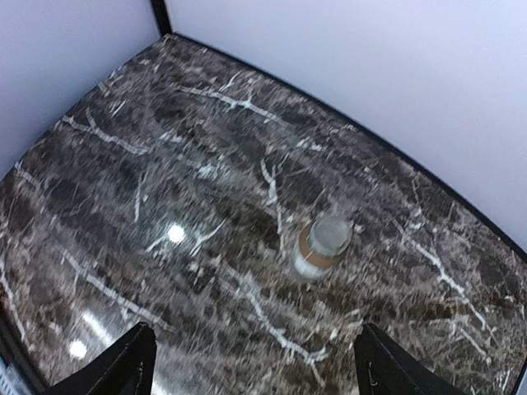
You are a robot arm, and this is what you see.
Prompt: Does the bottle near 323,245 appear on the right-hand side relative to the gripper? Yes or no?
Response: yes

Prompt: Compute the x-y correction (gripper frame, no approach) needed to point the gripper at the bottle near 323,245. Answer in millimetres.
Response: 60 to the right, 58 down

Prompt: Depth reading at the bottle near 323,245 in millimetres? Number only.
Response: 247

